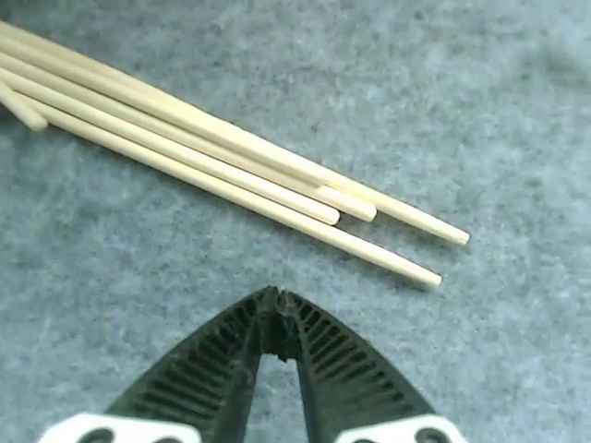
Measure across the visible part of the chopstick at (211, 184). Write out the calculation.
Actual size ≈ 14.9 cm
Edge pixels: (37, 110), (439, 282)
Apparent size = sqrt((439 - 37)^2 + (282 - 110)^2) = 437 px
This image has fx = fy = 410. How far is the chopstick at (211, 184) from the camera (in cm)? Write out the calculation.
Distance = focal length * actual size / apparent size = 410 * 14.9 / 437 = 14.0 cm
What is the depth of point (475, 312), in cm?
14.0
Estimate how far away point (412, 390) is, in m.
0.086
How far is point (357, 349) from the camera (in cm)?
9.9
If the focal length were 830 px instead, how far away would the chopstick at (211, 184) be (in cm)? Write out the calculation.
Distance = focal length * actual size / apparent size = 830 * 14.9 / 437 = 28.3 cm
